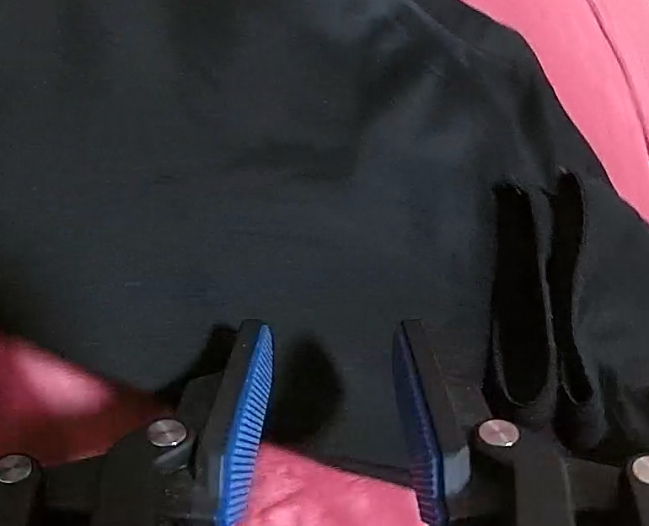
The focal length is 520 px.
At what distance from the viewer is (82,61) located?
132mm

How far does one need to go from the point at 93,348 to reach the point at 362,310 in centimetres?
9.0

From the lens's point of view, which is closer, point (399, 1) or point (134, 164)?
point (134, 164)

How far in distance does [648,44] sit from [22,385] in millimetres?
942

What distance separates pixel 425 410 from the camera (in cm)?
9.0

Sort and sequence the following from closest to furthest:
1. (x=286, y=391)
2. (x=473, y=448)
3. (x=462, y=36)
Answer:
(x=473, y=448) < (x=286, y=391) < (x=462, y=36)

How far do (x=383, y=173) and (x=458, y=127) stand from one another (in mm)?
60

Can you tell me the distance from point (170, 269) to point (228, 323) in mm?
23

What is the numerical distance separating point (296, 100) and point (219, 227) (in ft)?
0.200

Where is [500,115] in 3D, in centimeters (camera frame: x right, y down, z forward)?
(9.2, -7.5, 25.4)

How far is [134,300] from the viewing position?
13.0 centimetres

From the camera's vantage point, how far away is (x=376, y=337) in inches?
6.99

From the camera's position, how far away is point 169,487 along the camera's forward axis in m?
0.073

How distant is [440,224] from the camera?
21.0 centimetres

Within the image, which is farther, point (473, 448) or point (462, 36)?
point (462, 36)

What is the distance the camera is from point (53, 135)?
0.123 metres

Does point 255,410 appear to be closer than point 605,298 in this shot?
Yes

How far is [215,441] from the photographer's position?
8.0 cm

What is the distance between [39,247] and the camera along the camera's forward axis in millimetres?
117

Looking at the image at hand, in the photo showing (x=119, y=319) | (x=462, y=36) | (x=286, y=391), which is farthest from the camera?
(x=462, y=36)

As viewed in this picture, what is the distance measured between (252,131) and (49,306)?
0.283 ft

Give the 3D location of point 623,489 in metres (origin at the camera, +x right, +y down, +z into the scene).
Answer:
(0.047, 0.038, 0.068)

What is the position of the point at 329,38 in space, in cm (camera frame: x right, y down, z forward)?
(0.2, -9.0, 19.5)
